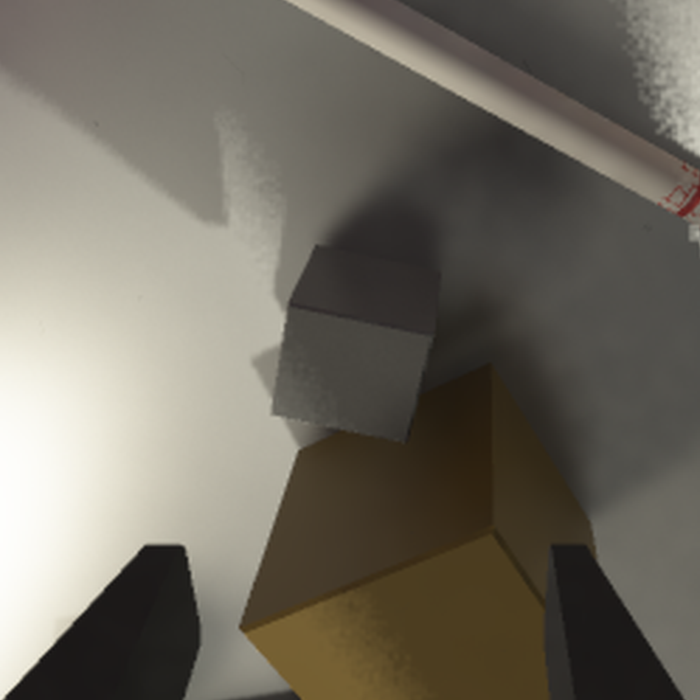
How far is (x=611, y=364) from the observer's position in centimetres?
14.6

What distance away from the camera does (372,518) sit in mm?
132

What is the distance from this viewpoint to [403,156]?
13.1cm

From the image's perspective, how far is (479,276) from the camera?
0.461ft

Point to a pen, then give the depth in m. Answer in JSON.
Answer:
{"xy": [479, 77], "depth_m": 0.115}

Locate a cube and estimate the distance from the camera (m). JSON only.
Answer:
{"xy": [420, 586], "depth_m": 0.120}

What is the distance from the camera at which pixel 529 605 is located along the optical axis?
11.9 cm

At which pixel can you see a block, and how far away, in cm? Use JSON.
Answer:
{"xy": [355, 344], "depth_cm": 12.5}
